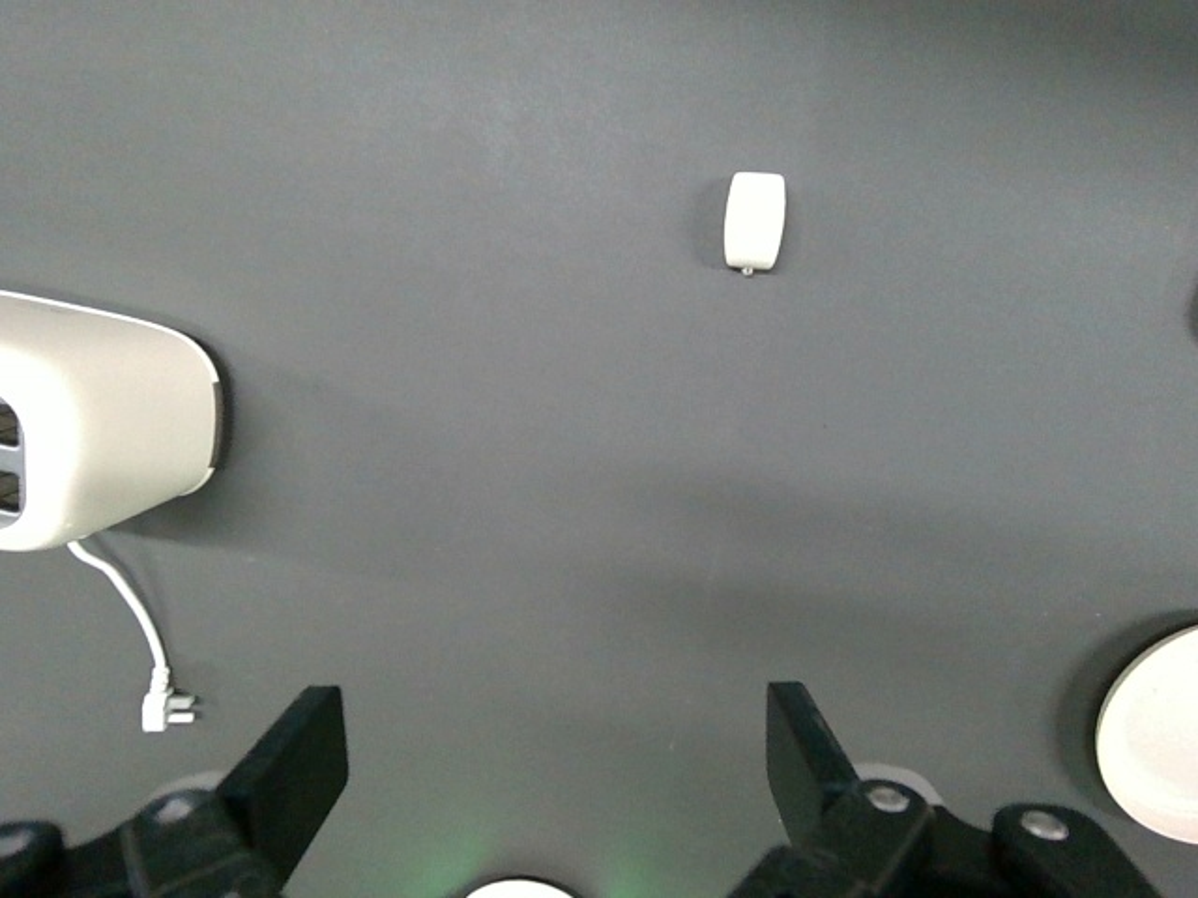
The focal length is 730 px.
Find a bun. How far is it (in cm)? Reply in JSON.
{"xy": [755, 221], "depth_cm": 48.0}
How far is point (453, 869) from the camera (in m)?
0.666
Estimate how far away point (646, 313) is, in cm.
53.3
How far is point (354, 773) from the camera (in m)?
0.650
